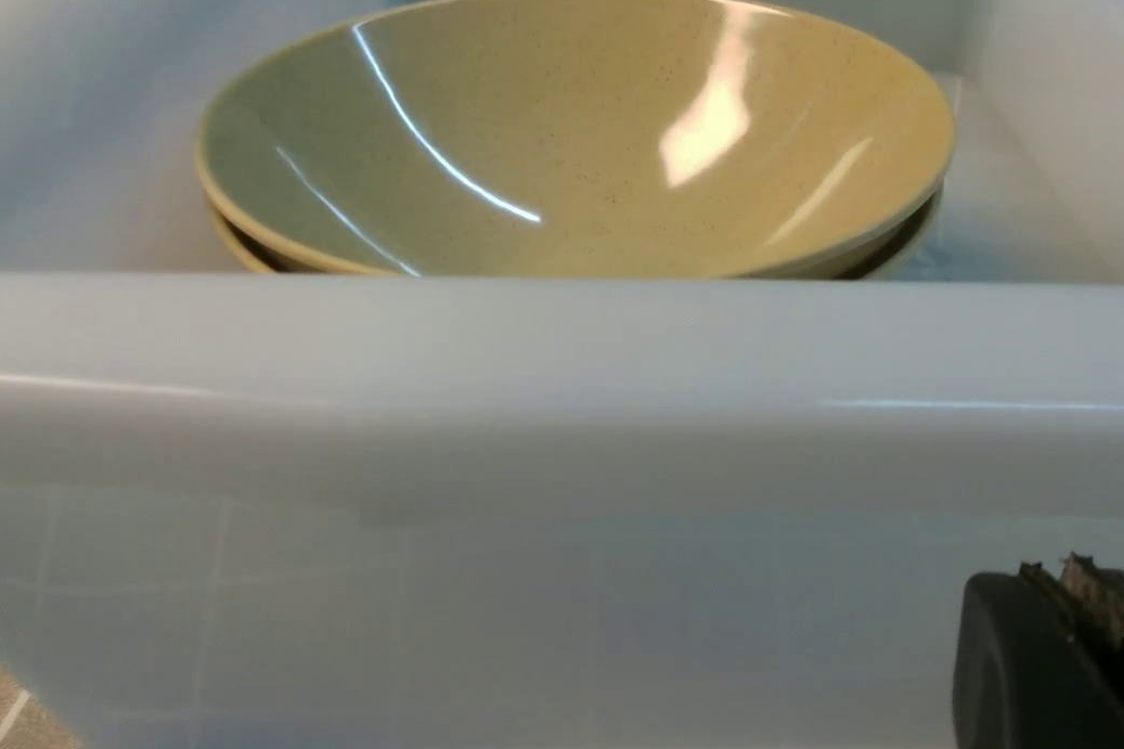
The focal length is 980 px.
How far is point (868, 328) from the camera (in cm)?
13.8
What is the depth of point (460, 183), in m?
0.362
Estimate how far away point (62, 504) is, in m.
0.146
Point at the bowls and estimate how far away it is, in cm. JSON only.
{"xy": [578, 136], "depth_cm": 38.0}
